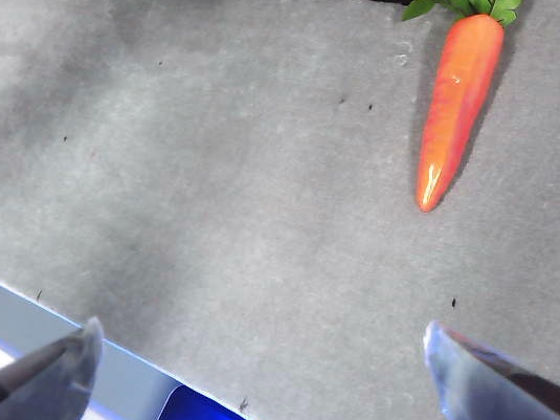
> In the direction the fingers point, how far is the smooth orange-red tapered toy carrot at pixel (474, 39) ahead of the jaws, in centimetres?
23.7 cm
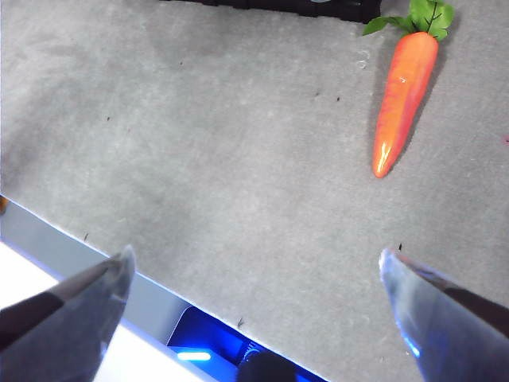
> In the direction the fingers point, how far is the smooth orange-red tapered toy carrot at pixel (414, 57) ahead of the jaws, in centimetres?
23.6 cm
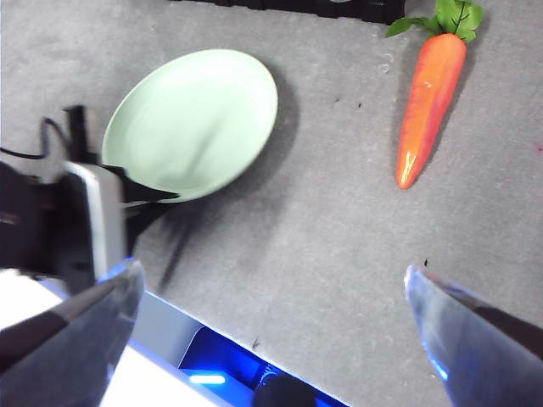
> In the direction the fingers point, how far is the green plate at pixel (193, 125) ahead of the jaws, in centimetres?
32.3 cm
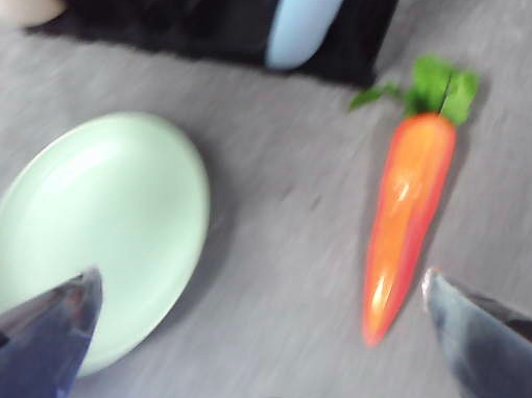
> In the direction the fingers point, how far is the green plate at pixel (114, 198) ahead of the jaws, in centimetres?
25.2 cm
